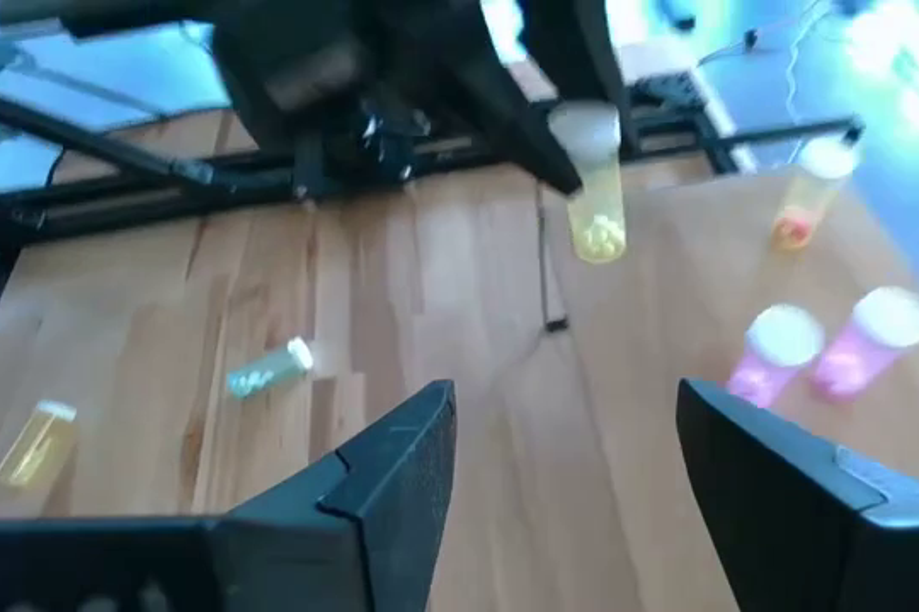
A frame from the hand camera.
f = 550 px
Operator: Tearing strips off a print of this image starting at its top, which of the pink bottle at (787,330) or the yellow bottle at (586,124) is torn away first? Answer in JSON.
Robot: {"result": "the yellow bottle"}
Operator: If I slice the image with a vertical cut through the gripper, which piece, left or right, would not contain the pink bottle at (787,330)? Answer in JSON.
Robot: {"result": "left"}
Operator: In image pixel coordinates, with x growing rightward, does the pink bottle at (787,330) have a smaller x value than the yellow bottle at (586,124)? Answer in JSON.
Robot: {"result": "no"}
